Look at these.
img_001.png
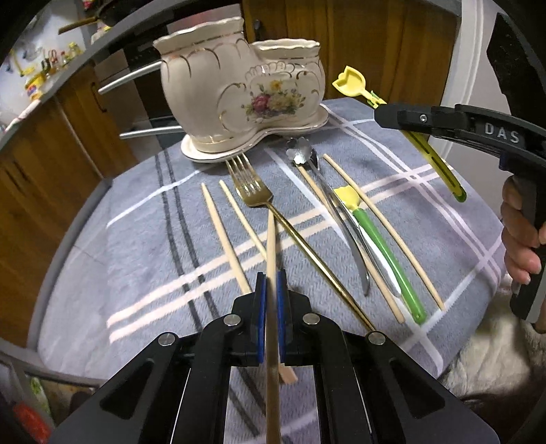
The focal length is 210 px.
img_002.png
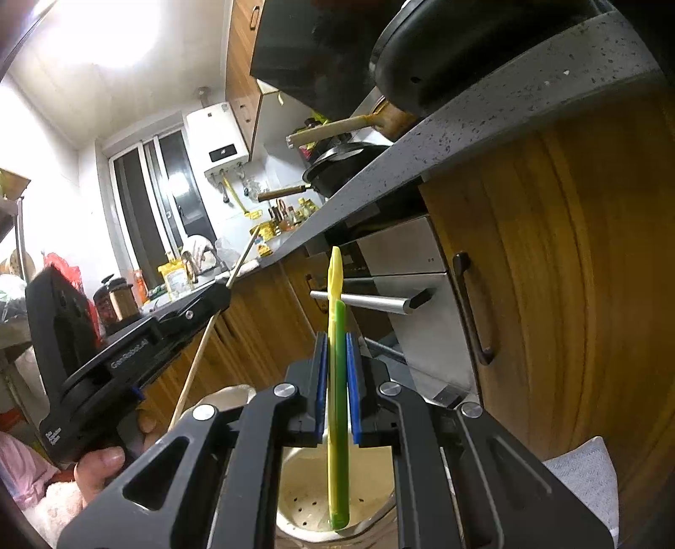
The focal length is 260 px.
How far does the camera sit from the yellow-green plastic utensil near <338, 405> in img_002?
Looking through the camera, the yellow-green plastic utensil near <338, 405> in img_002 is about 0.096 metres away.
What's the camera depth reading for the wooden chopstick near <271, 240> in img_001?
The wooden chopstick near <271, 240> in img_001 appears at a camera distance of 0.162 metres.
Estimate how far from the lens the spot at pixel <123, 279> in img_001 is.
The z-distance from the camera to the spot at pixel <123, 279> in img_001 is 0.150 metres.
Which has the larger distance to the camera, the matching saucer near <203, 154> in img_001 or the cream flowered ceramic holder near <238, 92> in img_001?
Of the two, the matching saucer near <203, 154> in img_001 and the cream flowered ceramic holder near <238, 92> in img_001, the farther is the matching saucer.
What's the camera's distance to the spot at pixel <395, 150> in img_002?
The spot at pixel <395, 150> in img_002 lies at roughly 0.247 metres from the camera.
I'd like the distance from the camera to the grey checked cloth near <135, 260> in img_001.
The distance from the camera to the grey checked cloth near <135, 260> in img_001 is 0.161 metres.
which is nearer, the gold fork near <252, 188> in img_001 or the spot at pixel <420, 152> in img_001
In the comparison between the gold fork near <252, 188> in img_001 and the spot at pixel <420, 152> in img_001, the closer to the camera is the spot at pixel <420, 152> in img_001.
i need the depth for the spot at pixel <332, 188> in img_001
Seen from the camera, the spot at pixel <332, 188> in img_001 lies at a depth of 0.189 metres.
